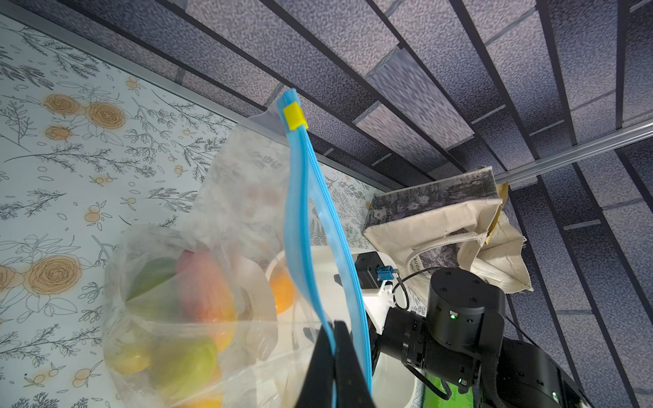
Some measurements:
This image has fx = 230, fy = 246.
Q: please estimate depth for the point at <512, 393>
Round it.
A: 22 centimetres
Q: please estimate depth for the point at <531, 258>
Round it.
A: 69 centimetres
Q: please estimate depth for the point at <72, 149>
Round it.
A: 29 centimetres
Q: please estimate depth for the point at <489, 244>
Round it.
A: 63 centimetres
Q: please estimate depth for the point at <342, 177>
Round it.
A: 64 centimetres
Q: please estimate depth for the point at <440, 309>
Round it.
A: 24 centimetres
